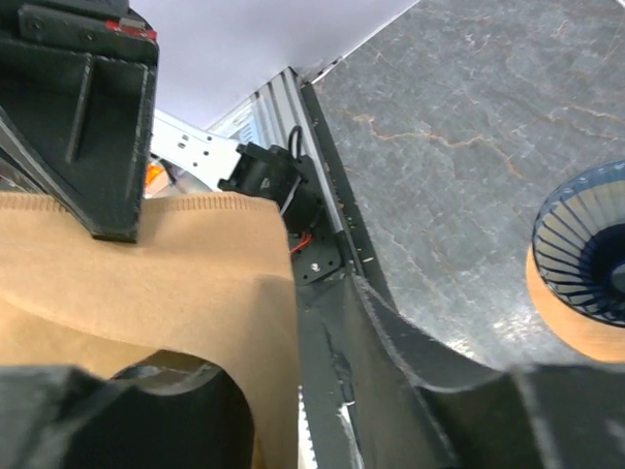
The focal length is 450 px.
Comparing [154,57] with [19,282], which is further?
[154,57]

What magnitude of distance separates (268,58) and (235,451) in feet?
2.517

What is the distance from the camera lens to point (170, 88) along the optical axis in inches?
30.13

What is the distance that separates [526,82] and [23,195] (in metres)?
0.529

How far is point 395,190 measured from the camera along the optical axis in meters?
0.562

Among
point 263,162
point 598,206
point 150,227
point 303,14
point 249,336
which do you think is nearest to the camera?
point 249,336

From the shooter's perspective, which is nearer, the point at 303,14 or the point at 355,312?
the point at 355,312

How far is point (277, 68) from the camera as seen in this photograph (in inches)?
30.81

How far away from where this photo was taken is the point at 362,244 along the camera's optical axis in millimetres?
563

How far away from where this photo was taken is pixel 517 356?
16.34 inches

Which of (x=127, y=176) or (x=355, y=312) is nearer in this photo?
(x=355, y=312)

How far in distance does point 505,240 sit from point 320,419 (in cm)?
28.0

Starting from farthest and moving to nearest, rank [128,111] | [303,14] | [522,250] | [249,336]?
1. [303,14]
2. [522,250]
3. [128,111]
4. [249,336]

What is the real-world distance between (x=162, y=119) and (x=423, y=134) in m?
0.319

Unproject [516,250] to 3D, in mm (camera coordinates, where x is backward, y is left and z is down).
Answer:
(-451, -207, 16)

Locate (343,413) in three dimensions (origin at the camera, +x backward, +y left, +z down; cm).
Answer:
(-48.6, -3.4, 19.6)

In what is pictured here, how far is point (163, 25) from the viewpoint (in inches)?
26.53

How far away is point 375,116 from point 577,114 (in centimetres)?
25.3

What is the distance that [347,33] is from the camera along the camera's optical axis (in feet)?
2.412

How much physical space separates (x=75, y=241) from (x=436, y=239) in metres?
0.424

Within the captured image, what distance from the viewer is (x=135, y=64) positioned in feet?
0.583

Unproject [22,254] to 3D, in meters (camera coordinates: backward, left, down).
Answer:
(-0.129, 0.085, 0.006)

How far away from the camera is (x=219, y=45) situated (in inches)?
28.39
